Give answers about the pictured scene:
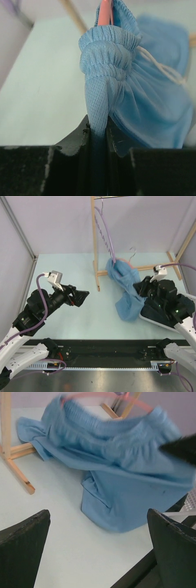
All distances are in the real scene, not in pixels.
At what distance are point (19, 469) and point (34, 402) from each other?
341 millimetres

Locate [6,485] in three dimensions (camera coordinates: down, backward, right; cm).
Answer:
(-1.4, -48.8, -25.9)

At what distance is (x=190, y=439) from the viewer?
1.064ft

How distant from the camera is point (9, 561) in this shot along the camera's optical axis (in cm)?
8.4

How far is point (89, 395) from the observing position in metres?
0.82

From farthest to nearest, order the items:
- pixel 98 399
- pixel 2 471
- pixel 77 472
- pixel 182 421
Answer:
pixel 98 399 > pixel 182 421 > pixel 77 472 > pixel 2 471

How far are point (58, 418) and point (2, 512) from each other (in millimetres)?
287

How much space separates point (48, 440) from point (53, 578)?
0.40m

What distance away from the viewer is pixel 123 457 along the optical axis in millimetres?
417

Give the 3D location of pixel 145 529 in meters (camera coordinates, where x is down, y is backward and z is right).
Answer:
(0.138, -0.596, 0.165)

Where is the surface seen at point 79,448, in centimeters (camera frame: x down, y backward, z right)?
(-12.1, -50.1, -5.5)

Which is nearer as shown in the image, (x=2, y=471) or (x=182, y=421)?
(x=2, y=471)

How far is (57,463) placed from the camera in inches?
23.57

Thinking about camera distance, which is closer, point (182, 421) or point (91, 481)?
point (91, 481)

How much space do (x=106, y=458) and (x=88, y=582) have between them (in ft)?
1.07

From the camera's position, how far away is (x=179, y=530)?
93 millimetres

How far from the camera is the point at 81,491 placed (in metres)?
0.58

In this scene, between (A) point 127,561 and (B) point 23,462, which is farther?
(B) point 23,462

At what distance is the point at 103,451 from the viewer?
0.45 metres

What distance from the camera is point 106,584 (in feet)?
1.47

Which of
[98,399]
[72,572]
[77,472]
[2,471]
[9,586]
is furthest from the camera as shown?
[98,399]

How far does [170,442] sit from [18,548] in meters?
0.34

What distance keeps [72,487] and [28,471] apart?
14.4cm
